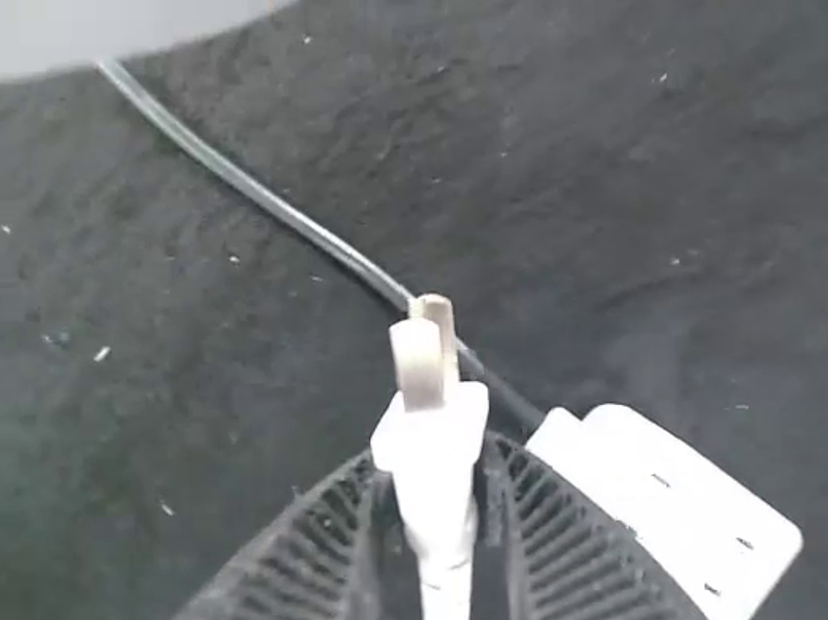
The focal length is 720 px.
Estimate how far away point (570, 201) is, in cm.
17.0
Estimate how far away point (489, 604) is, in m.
0.16
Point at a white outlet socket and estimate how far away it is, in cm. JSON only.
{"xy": [678, 510], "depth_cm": 14.6}
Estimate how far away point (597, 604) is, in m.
0.09
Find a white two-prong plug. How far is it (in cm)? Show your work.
Position in the image: (431, 462)
Endpoints: (373, 461), (474, 470)
Size in pixels = √((474 − 373)² + (470 − 461)²) = 101 px
Actual size ≈ 1.7 cm
Distance = focal length × actual size / size in pixels = 720 × 1.7 / 101 = 12.1 cm
